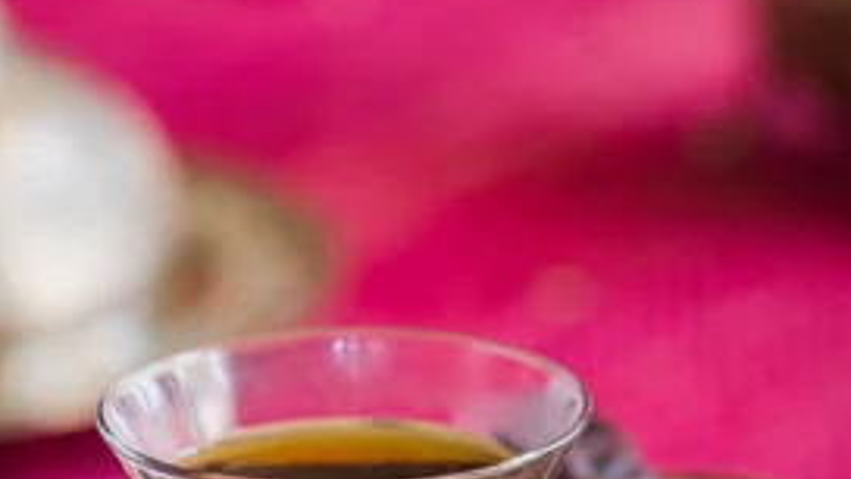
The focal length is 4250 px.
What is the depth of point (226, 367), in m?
0.563
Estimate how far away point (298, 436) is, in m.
0.562
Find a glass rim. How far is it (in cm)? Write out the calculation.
Location: (326, 339)
Edge pixels: (95, 421), (589, 402)
Apparent size = sqrt((589 - 95)**2 + (421 - 402)**2) = 494 px
Physical size ~ 6.3 cm
Distance from the camera = focal length * physical size / apparent size = 4250 * 6.3 / 494 = 54.2 cm
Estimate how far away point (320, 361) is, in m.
0.571
